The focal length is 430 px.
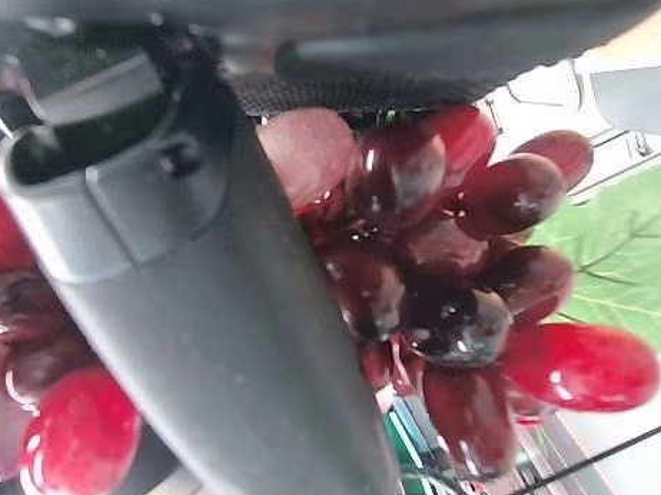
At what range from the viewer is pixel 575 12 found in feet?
0.170

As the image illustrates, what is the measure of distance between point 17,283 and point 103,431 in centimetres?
3.7

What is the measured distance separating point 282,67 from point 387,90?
0.069 feet

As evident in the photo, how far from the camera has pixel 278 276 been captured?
6.3 centimetres

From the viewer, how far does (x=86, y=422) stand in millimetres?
89

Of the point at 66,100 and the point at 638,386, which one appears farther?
the point at 638,386

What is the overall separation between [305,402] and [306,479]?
1.4 cm

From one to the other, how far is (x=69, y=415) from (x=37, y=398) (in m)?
0.012

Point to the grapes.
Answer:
[447,259]

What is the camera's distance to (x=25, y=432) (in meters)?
0.101

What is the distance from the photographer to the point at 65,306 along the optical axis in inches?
3.69

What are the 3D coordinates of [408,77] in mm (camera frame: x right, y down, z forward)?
(12, -26, 66)

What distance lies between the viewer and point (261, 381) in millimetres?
60

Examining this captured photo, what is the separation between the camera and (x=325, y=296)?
0.238ft

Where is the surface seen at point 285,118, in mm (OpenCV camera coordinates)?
(-9, -26, 84)

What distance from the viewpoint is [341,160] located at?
91 mm

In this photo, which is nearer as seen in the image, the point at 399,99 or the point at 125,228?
the point at 125,228
